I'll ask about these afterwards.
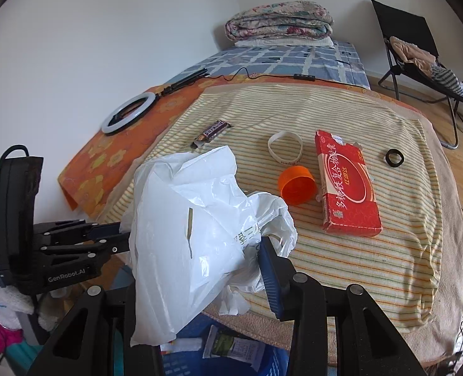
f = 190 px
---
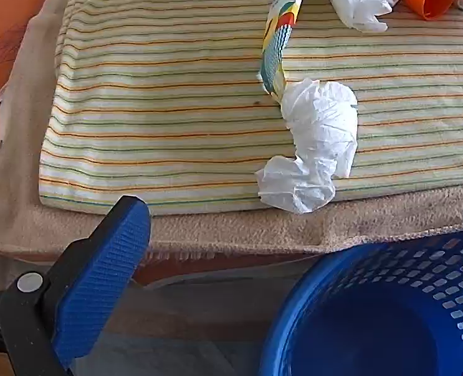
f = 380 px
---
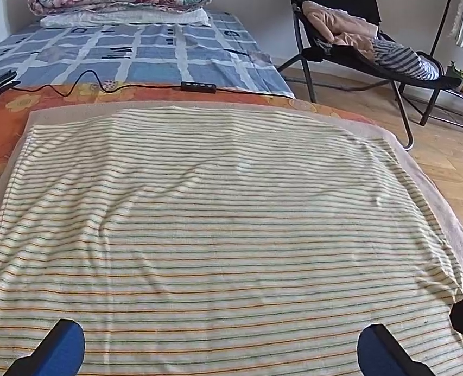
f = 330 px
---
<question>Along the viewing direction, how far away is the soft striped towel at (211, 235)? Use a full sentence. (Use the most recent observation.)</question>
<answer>The soft striped towel at (211, 235) is at a depth of 0.326 m.</answer>
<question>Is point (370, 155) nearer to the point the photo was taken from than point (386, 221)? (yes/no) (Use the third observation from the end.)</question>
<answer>No.</answer>
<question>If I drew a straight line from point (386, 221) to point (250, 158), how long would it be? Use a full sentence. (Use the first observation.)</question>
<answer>Between point (386, 221) and point (250, 158), the distance is 0.224 m.</answer>
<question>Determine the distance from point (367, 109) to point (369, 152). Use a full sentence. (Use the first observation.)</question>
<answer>Point (367, 109) and point (369, 152) sit about 0.147 m from each other.</answer>
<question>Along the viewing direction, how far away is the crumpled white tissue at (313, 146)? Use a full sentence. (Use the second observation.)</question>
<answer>The camera sees the crumpled white tissue at (313, 146) at a depth of 0.183 m.</answer>
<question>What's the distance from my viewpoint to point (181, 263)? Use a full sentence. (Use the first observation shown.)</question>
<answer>From where the picture was taken, point (181, 263) is about 0.076 m away.</answer>
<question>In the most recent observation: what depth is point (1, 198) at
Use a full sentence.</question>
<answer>Relative to the camera, point (1, 198) sits at a depth of 0.321 m.</answer>
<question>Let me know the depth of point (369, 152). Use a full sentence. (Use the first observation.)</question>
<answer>The picture puts point (369, 152) at a depth of 0.257 m.</answer>
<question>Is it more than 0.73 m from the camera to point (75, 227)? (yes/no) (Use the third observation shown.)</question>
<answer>No.</answer>
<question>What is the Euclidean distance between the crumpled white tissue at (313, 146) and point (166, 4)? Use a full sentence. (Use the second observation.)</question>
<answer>In the real scene, the crumpled white tissue at (313, 146) and point (166, 4) are separated by 0.172 m, point to point.</answer>
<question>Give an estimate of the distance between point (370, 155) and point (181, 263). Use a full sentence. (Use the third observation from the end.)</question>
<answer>The distance separating point (370, 155) and point (181, 263) is roughly 0.317 m.</answer>
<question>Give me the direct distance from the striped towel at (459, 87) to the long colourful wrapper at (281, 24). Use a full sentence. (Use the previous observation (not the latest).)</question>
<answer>As the crow flies, the striped towel at (459, 87) to the long colourful wrapper at (281, 24) is 0.133 m.</answer>
